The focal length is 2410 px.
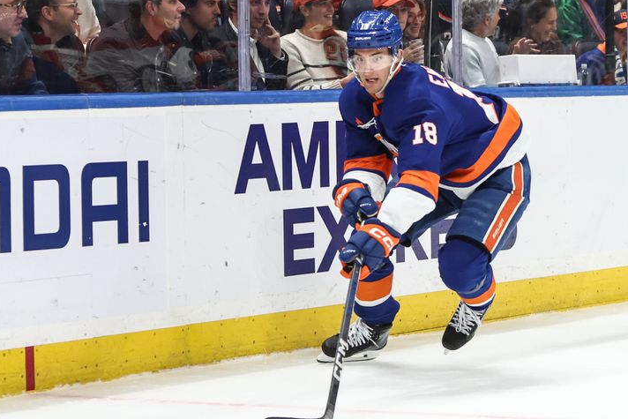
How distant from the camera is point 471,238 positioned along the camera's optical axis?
8.17 meters

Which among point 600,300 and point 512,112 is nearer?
point 512,112

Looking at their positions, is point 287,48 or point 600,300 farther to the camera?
point 600,300

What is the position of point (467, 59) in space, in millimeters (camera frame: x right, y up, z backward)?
(667, 650, -10446)

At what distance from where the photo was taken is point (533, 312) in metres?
10.8

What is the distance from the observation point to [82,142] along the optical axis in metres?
7.89

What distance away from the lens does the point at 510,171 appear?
336 inches

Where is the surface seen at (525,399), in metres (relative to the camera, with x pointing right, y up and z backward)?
(0.65, -0.59, -7.45)

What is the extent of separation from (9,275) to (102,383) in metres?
0.65

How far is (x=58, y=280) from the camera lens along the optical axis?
779 centimetres

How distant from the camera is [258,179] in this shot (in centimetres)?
892

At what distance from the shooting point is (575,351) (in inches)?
358

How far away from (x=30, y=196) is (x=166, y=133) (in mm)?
881

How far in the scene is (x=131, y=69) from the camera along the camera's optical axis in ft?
27.5

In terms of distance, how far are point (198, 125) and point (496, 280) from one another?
7.58 feet

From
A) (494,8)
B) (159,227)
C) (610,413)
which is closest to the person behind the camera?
(610,413)

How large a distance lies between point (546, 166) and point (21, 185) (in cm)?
381

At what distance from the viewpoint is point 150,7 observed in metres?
8.34

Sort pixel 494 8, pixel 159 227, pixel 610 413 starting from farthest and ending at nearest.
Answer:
pixel 494 8 > pixel 159 227 > pixel 610 413

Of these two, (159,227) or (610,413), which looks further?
(159,227)

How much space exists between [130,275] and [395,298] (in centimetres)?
192

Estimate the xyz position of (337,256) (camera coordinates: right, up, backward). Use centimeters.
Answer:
(9, -18, -951)

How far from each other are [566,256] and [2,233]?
13.6ft
